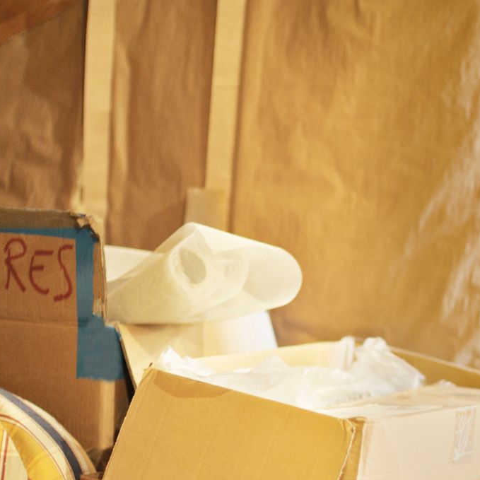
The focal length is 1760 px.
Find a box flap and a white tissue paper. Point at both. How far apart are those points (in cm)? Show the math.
Box flap: at (201, 456), depth ≈ 158.5 cm
White tissue paper: at (309, 379), depth ≈ 173.0 cm
Gap in the image plane ≈ 10.8 cm
Depth gap = 173.0 - 158.5 = 14.5 cm
Straight-line distance = sqrt(gap in the image plane^2 + depth gap^2) = sqrt(10.8^2 + 14.5^2) = 18.1 cm
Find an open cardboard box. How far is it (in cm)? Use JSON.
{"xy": [322, 447], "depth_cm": 154.9}
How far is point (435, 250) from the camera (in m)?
1.928
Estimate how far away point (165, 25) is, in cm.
199.4
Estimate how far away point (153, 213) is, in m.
2.005
